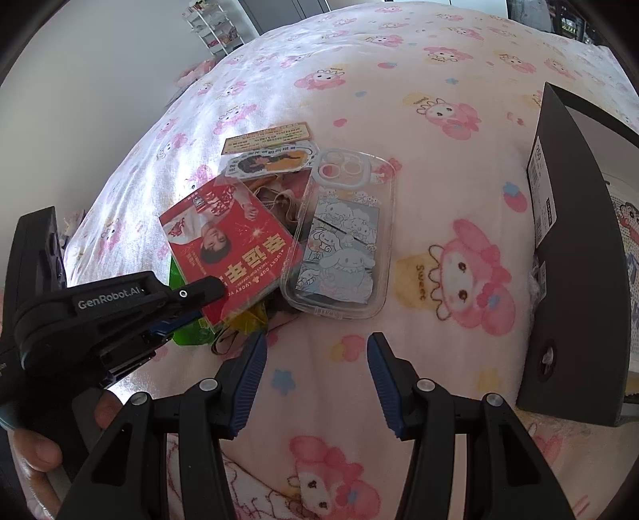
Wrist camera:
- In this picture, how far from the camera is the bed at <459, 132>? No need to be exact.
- The camera is 0.20 m from the bed at <459, 132>.
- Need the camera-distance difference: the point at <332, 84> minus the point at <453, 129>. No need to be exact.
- 0.10 m farther.
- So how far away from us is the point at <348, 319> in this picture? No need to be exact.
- Its depth is about 0.18 m.
